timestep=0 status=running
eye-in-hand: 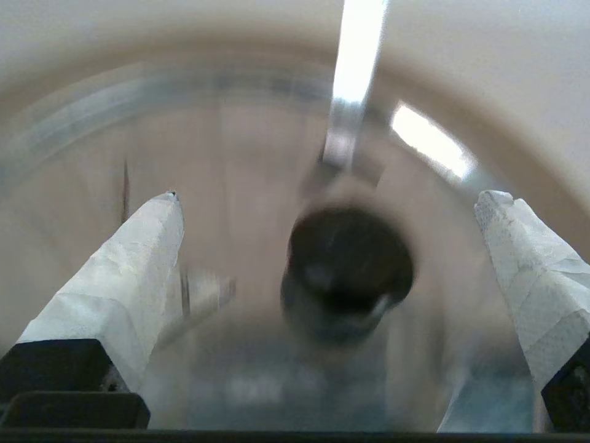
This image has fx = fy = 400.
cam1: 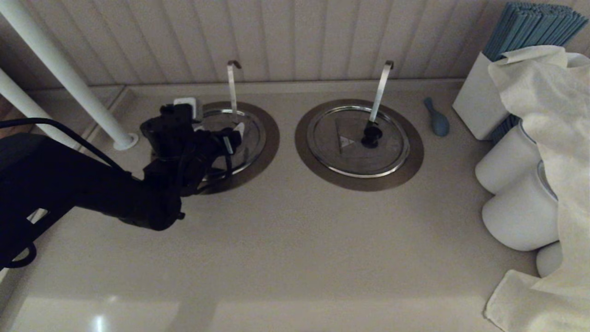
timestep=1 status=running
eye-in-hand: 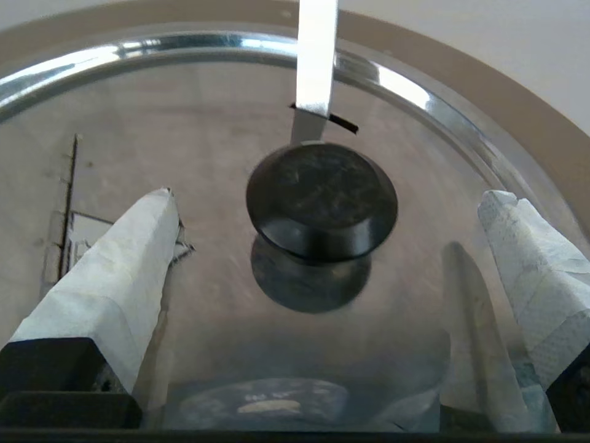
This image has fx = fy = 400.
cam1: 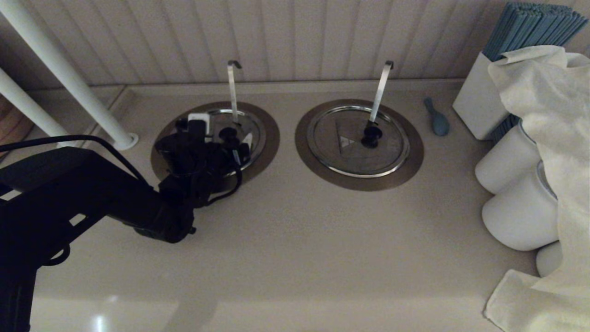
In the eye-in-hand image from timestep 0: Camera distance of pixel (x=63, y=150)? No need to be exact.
7 inches
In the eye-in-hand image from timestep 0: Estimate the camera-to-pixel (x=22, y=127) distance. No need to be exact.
7 inches
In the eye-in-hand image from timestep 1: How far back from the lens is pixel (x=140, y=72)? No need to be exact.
7 inches
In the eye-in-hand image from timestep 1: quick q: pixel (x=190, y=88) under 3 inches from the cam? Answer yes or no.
no
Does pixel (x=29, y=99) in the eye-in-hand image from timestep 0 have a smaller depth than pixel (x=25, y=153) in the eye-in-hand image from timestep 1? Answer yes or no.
no
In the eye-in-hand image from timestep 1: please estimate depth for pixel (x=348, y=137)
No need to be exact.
7 inches
